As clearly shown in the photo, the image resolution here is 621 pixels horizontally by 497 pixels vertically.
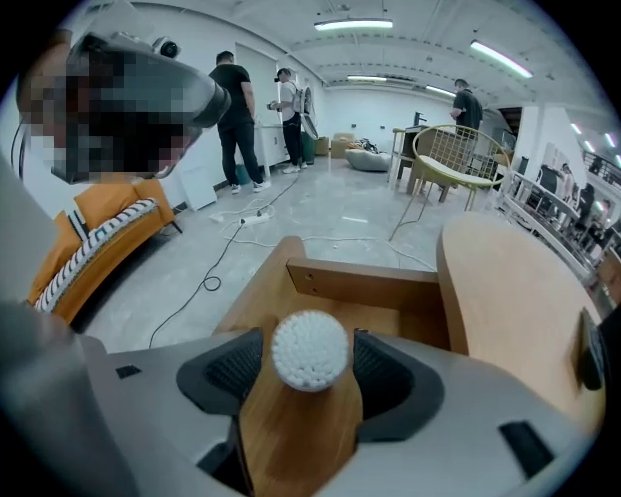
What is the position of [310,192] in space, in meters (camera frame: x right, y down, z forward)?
(0.002, -0.586, 1.520)

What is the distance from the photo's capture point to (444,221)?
1.05m

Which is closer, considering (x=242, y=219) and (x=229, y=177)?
(x=242, y=219)

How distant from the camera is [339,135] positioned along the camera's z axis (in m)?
3.49

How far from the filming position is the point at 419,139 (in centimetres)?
111.8

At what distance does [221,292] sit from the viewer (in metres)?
0.61

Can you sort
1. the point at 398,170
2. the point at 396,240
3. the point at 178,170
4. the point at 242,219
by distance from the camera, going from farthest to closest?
1. the point at 398,170
2. the point at 178,170
3. the point at 242,219
4. the point at 396,240

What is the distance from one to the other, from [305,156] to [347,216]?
2226mm

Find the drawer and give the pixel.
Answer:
(359, 287)

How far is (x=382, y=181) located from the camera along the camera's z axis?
1.89 metres

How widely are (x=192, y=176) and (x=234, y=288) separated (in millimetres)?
1445

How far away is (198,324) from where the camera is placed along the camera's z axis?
48.7 cm

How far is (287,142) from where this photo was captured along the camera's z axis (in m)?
2.11

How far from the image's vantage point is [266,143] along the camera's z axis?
193.7 centimetres

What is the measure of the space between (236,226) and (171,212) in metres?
0.55

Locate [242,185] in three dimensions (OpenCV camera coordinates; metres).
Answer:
(-0.957, -0.900, 1.933)

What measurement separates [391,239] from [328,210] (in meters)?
0.54

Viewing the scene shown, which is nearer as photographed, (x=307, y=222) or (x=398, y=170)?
(x=307, y=222)
